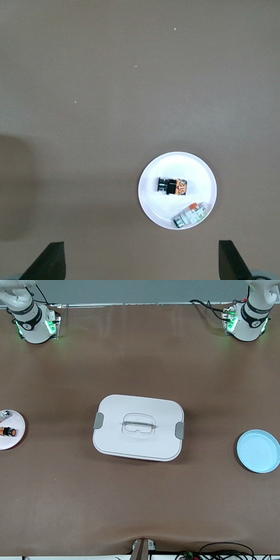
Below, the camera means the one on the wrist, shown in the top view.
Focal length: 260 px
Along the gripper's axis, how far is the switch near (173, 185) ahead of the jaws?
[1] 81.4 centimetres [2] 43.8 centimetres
[2] 43.8 centimetres
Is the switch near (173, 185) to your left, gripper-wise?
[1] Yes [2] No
[2] No
